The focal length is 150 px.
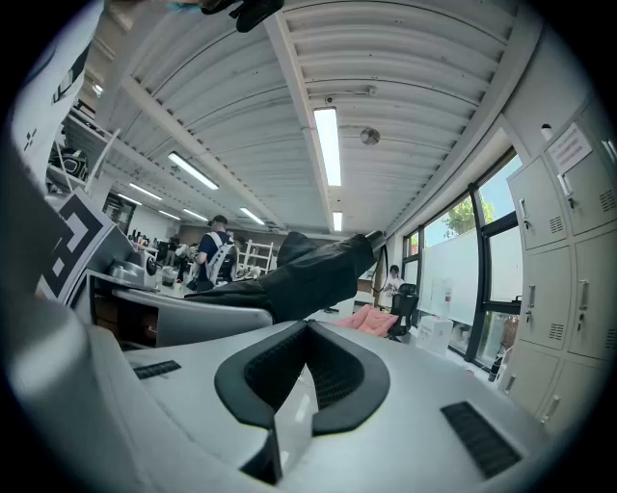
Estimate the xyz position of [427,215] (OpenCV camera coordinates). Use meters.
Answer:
(2.313, -0.587, 2.354)

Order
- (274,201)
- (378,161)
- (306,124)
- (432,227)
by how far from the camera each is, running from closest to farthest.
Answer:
(306,124) < (378,161) < (432,227) < (274,201)

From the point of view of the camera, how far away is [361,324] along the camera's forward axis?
165.6cm

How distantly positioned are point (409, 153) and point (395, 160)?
219 millimetres

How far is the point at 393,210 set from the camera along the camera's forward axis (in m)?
3.056

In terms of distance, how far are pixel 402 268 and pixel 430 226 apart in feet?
4.779

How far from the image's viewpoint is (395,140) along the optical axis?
1420 millimetres

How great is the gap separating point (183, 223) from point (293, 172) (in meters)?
5.142

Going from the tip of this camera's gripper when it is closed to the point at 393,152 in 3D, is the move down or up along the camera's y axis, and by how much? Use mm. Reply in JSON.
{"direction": "up", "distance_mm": 1311}

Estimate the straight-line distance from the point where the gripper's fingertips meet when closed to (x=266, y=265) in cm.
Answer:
501.0

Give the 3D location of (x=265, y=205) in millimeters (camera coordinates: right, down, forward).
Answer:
(-1245, -1145, 4025)

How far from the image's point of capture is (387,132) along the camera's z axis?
4.453ft

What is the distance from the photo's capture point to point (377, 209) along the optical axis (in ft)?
10.444

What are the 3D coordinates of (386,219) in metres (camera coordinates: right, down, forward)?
(2.045, -0.696, 3.569)

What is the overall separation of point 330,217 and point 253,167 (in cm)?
211.6

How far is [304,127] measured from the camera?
1339mm

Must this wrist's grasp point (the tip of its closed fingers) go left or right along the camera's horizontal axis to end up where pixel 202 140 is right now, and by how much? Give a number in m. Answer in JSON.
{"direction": "left", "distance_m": 1.753}

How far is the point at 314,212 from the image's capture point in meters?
3.924

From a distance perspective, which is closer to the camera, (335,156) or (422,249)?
(335,156)

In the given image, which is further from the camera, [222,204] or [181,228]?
[181,228]

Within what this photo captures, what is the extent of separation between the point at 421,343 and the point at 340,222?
2989mm

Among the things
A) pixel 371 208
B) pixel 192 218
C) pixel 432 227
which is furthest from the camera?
pixel 192 218

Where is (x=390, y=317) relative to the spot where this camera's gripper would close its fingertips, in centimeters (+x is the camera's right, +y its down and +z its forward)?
(88.8, 72.3, 124.7)

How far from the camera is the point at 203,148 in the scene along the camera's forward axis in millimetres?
1990

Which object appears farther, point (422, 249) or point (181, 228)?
point (181, 228)

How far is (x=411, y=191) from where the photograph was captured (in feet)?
7.414

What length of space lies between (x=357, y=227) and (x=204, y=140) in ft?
14.536
